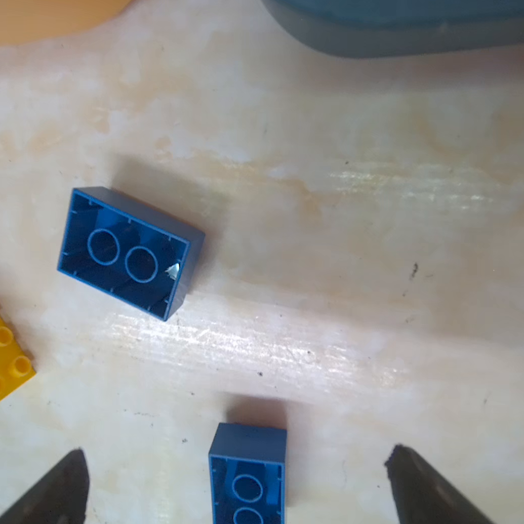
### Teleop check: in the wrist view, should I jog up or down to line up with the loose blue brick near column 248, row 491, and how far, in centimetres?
Down 5.6 cm.

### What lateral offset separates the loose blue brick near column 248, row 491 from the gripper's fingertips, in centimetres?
Right 0.6 cm.

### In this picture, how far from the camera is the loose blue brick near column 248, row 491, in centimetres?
14.6 cm.

